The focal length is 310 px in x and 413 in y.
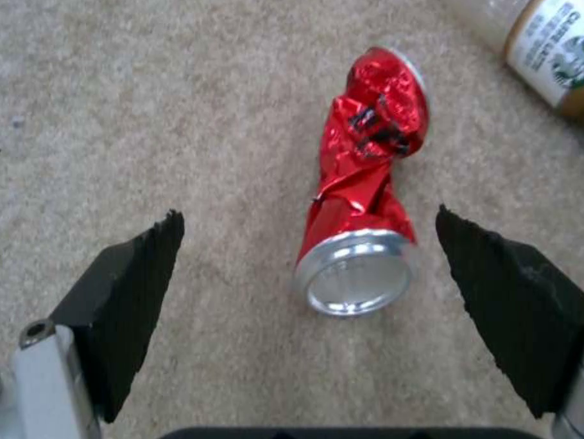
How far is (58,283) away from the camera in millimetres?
160

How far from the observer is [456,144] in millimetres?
222

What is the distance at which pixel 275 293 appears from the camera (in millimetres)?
167

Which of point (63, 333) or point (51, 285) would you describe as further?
point (51, 285)

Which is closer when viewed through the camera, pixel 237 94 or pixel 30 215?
pixel 30 215

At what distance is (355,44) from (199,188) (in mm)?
162

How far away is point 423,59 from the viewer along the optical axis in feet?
0.85

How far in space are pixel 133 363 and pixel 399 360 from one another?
124 mm

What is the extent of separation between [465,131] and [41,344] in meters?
0.25

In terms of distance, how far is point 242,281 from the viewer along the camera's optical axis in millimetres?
168

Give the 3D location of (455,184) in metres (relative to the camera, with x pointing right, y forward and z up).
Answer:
(0.107, 0.206, 0.017)

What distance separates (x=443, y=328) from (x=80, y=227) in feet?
0.67

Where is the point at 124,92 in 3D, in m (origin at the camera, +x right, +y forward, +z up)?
(-0.120, 0.220, 0.068)

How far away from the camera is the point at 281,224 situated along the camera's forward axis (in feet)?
0.61

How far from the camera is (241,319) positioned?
16.0cm

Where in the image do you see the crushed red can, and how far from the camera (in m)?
(363,205), 0.140 m

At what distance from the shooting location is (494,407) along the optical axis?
151 mm

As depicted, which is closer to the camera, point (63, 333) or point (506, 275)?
point (63, 333)
